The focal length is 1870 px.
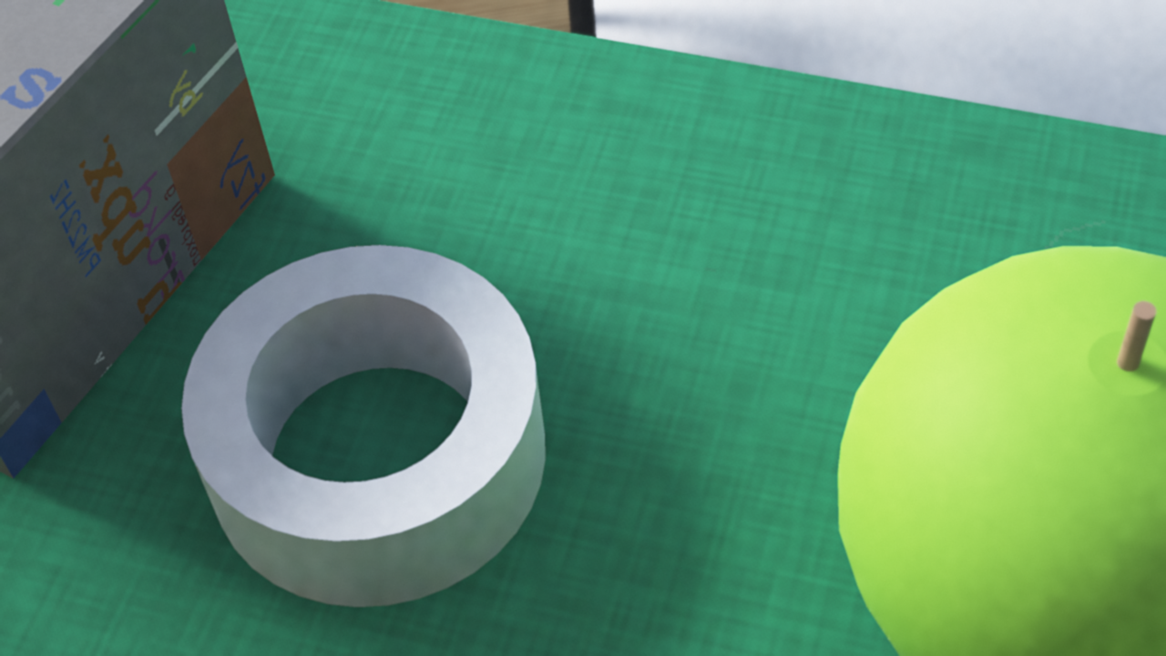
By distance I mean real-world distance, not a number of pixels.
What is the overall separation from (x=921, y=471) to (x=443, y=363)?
89 millimetres

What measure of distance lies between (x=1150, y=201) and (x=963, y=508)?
10.6cm

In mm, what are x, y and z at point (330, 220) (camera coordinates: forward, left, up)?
(305, 41, 17)

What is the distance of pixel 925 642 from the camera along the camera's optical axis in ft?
0.730

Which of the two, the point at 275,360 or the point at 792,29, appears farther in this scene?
the point at 792,29

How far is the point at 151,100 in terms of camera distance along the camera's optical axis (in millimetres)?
272

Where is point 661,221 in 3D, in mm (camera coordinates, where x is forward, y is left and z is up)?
(301, -13, 17)

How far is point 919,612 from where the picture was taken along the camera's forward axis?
0.723 ft

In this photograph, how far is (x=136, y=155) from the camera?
0.274 meters

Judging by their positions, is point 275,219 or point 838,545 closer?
point 838,545

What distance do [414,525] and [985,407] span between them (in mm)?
79

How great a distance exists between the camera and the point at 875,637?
257mm

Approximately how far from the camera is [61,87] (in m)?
0.254

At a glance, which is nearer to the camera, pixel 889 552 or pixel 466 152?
pixel 889 552

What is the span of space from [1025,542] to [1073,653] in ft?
0.046

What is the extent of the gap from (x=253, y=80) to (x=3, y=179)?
0.081 m

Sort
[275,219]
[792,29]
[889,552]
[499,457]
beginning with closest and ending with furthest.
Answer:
[889,552] < [499,457] < [275,219] < [792,29]

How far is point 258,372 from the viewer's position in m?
0.268

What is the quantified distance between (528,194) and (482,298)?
0.132ft

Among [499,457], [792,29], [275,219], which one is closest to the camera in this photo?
[499,457]

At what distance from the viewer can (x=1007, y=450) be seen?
0.211 metres

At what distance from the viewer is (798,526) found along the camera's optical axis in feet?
0.877

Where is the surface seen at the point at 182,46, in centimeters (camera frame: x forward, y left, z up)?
(27.4, 5.9, 4.1)
